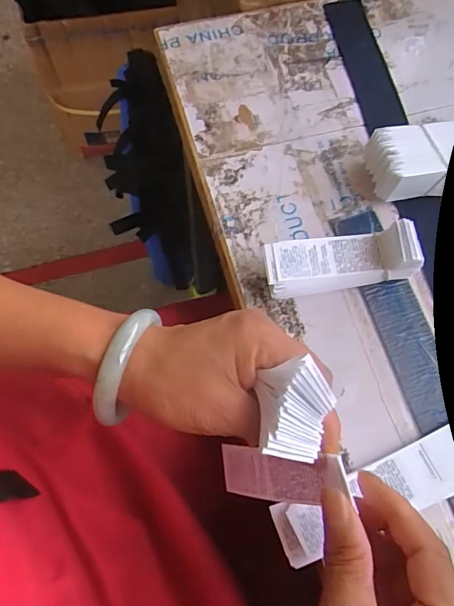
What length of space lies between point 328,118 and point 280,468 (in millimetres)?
301

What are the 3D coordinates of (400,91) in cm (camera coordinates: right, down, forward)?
(16.1, -19.5, 41.9)

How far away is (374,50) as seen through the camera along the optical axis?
1.418 ft

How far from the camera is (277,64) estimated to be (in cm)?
42.2

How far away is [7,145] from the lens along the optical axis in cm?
129.4

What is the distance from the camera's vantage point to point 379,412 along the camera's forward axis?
31.6cm

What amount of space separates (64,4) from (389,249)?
904 millimetres

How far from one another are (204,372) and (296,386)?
0.05 meters

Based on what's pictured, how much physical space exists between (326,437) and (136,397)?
0.10 meters

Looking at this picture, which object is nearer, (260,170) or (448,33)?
(260,170)

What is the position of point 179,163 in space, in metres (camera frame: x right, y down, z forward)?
(-0.091, -0.271, 0.876)

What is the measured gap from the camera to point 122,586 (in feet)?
0.89

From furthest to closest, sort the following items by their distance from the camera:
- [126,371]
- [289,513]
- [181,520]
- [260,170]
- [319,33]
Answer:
[319,33], [260,170], [181,520], [289,513], [126,371]

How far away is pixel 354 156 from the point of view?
0.39 metres

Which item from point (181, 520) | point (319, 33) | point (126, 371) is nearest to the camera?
point (126, 371)

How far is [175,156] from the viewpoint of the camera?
0.87 meters

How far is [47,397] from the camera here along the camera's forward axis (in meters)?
0.34

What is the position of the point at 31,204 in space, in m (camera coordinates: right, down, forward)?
(-0.524, -0.264, 1.213)

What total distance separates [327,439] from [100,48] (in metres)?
0.97

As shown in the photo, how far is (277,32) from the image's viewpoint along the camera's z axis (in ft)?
1.42

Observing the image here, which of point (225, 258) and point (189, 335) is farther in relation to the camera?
point (225, 258)

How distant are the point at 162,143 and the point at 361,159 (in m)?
0.57

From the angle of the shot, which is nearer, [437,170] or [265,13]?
[437,170]
